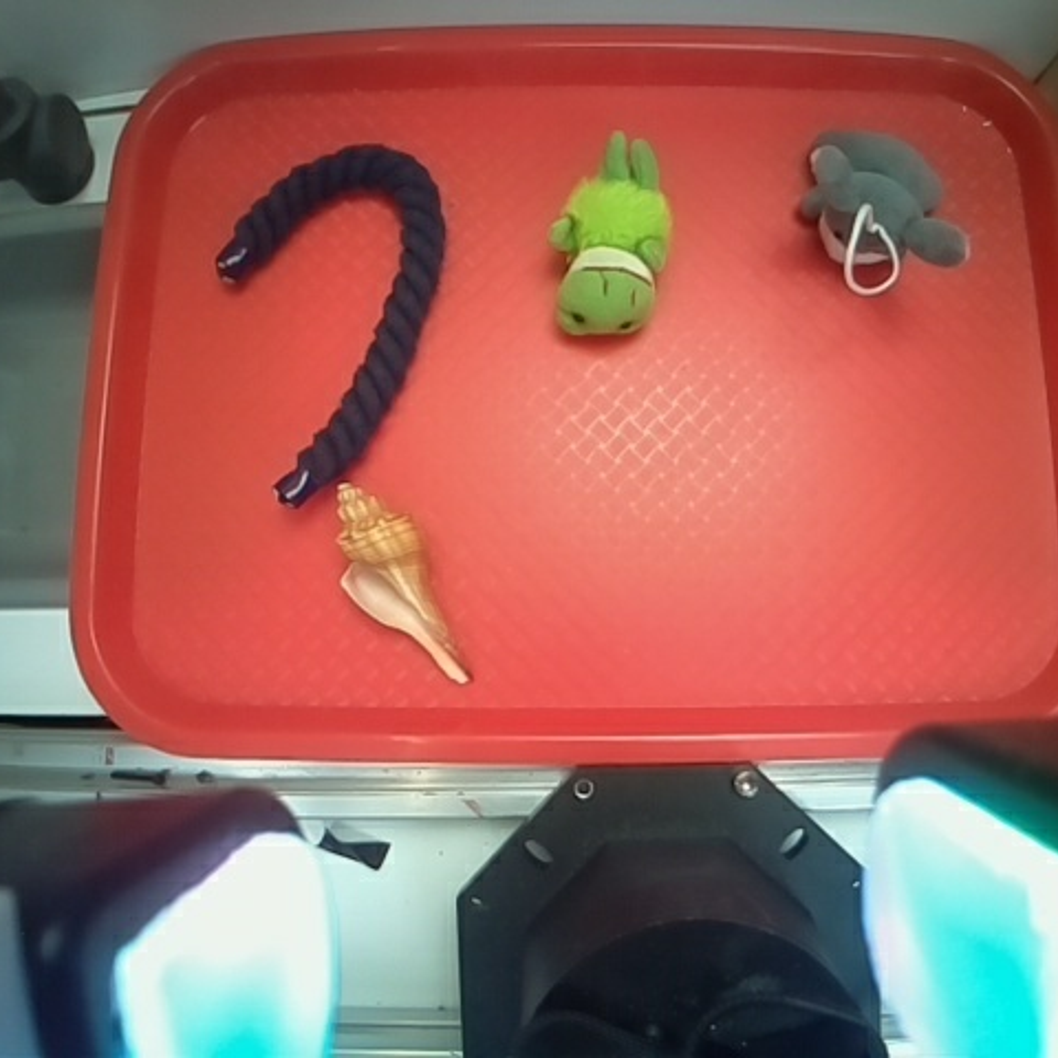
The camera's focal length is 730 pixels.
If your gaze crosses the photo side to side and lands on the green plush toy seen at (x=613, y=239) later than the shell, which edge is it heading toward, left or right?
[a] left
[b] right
b
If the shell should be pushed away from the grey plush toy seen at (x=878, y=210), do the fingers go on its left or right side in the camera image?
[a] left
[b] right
b
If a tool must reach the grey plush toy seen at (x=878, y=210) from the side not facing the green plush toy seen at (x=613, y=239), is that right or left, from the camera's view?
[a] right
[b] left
a
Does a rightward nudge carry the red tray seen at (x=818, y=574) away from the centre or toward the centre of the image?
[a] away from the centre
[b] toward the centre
a
